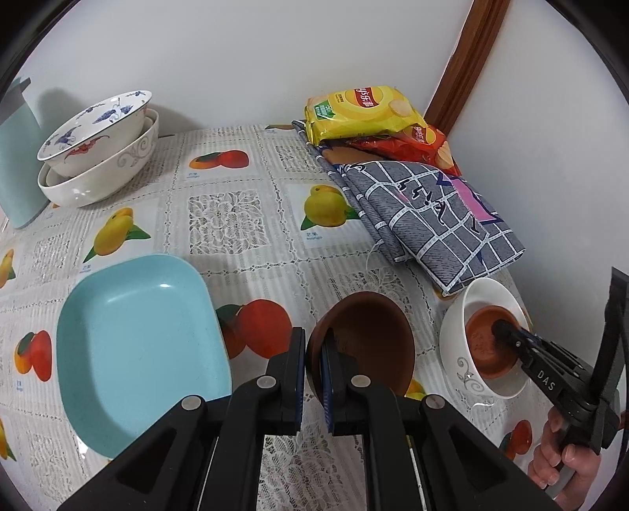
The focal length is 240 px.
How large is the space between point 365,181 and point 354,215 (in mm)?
47

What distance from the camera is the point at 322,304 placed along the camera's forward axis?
21.1 cm

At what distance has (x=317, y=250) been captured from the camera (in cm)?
24.1

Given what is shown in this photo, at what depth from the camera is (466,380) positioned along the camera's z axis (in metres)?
0.153

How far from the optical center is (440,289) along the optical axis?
20.4cm

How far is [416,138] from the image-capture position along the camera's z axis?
1.103 ft

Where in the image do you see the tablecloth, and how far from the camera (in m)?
(224,214), 0.239 m

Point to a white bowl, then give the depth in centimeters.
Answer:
[456, 354], 16.2 centimeters

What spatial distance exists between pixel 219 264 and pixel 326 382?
0.162m

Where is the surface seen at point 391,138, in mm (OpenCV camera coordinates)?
(132, -218, 333)

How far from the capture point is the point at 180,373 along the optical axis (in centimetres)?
14.4

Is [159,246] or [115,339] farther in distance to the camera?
[159,246]

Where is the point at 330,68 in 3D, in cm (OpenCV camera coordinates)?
(3.6, -37.4, 32.2)

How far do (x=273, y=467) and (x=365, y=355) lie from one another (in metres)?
0.108

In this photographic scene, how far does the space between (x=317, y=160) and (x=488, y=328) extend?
309 millimetres

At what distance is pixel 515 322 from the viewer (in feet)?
0.568

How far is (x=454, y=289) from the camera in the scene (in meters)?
0.232

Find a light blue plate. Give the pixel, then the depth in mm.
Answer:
(138, 350), 142 mm

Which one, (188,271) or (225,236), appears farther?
(225,236)

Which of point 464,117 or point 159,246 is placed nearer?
point 159,246

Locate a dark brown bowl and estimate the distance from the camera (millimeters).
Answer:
[370,338], 136 millimeters
